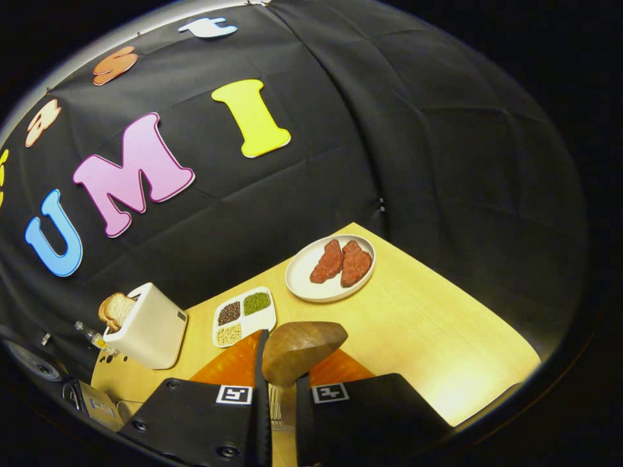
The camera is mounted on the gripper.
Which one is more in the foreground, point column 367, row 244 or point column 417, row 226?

Point column 367, row 244 is closest.

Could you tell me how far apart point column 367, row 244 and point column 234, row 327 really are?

Straight line: 34.7cm.

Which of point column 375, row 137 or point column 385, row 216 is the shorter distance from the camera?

Pretty sure it's point column 375, row 137.

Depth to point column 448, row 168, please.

Close to 53.3cm.

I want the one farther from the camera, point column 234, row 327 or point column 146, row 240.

Point column 146, row 240 is the farther one.

